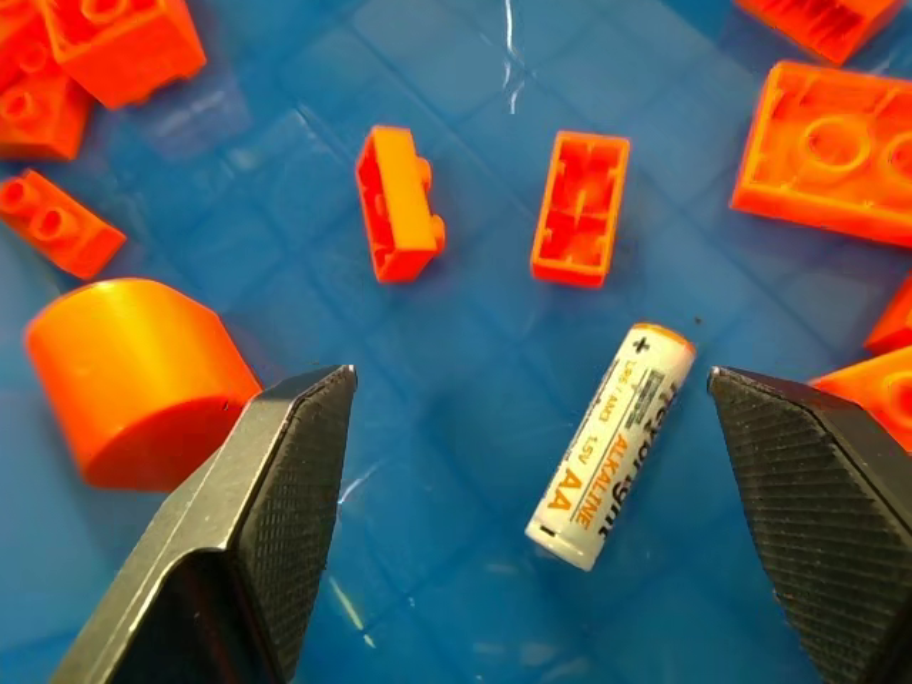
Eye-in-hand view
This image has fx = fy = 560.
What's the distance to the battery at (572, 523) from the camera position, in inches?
about 4.2 in
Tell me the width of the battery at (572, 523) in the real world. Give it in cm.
about 1.4 cm
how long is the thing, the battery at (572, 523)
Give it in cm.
about 5.0 cm
